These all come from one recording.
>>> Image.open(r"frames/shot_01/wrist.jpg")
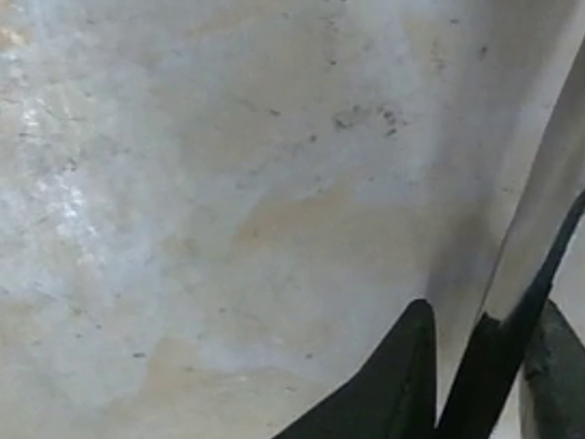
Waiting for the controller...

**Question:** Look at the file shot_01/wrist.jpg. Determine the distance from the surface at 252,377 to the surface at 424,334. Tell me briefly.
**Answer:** Close to 4.5 centimetres.

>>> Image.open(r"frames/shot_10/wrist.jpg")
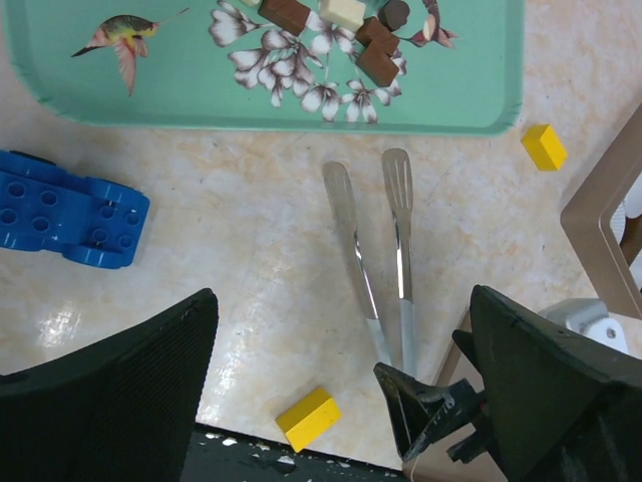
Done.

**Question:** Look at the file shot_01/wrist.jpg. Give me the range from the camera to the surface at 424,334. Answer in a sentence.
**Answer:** That's 12.4 centimetres.

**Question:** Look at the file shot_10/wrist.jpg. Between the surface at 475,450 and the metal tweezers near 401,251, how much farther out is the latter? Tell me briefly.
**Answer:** Roughly 12.9 centimetres.

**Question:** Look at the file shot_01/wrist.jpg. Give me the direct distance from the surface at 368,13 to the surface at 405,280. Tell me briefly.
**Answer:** About 4.4 centimetres apart.

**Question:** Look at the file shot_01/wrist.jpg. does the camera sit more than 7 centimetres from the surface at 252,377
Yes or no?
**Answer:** Yes

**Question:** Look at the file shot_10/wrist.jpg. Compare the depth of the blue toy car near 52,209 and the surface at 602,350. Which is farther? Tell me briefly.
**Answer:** Probably the blue toy car near 52,209.

